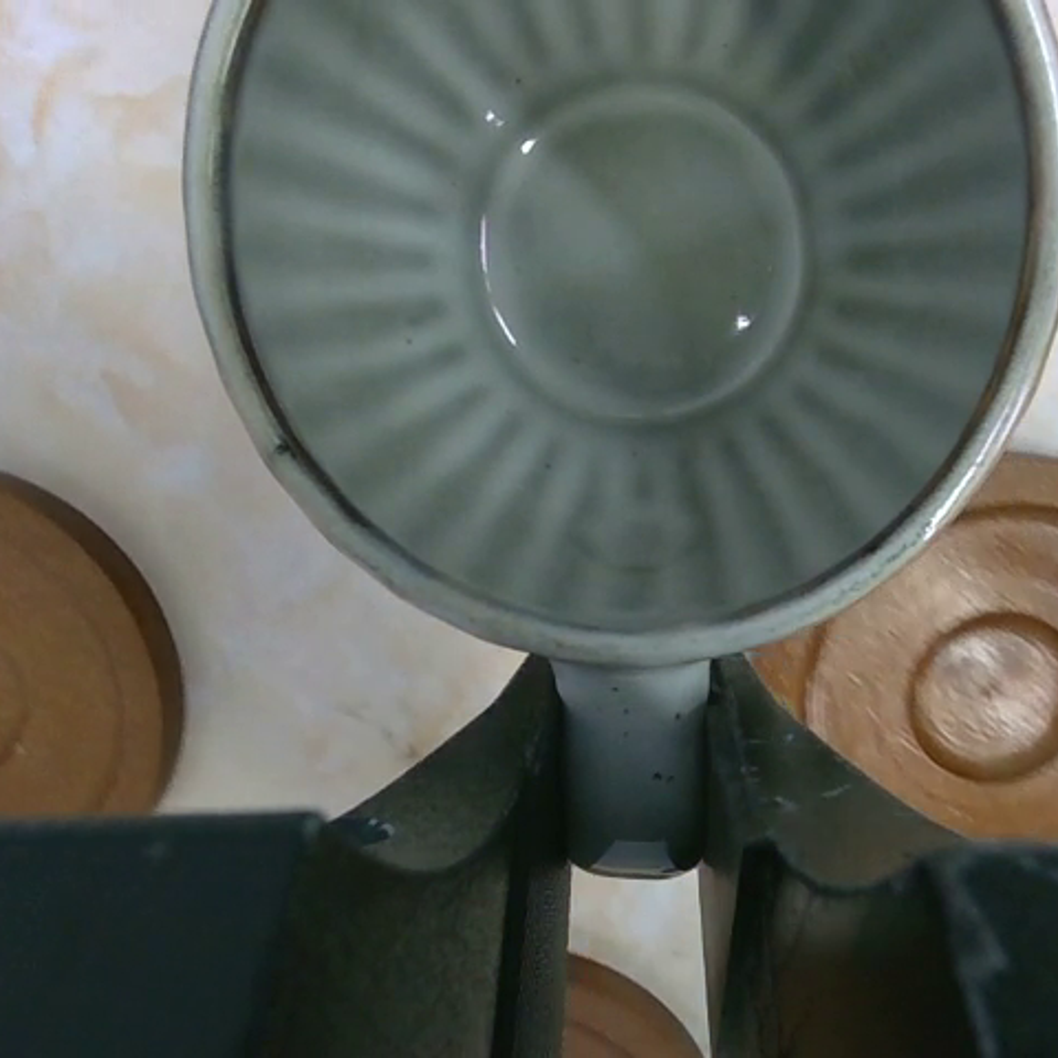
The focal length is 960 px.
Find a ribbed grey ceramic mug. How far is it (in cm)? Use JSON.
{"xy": [633, 247], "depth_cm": 14.3}
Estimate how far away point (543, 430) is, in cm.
14.0
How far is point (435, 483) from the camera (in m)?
0.12
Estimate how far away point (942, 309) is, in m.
0.12
